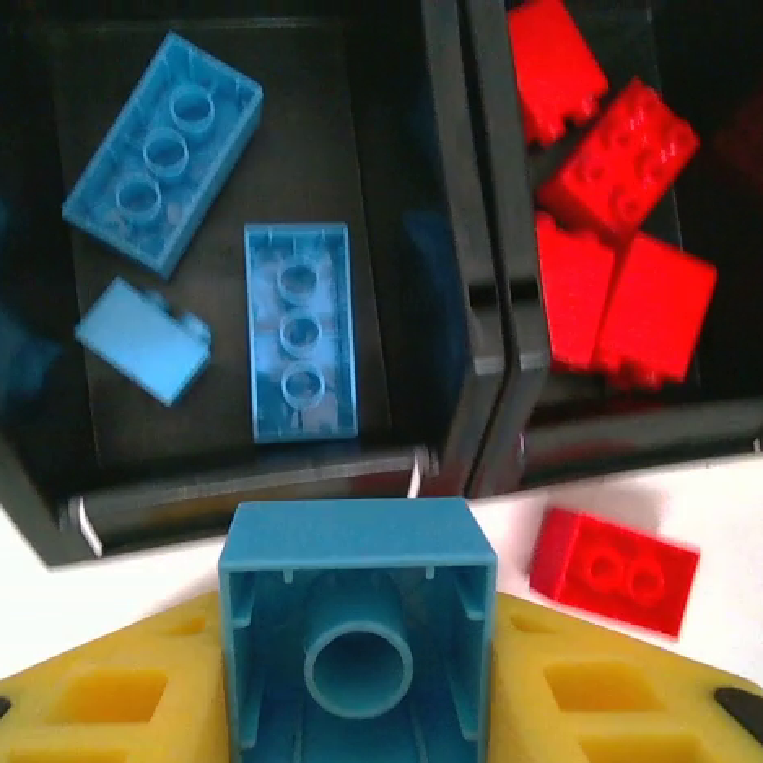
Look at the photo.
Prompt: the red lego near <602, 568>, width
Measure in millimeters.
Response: 30 millimeters.

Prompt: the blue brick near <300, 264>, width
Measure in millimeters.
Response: 31 millimeters.

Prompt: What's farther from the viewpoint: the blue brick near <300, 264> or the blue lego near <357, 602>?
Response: The blue brick.

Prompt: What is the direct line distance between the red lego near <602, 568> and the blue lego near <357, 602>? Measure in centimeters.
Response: 16.3 centimeters.

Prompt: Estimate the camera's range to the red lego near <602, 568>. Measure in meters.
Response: 0.214 meters.

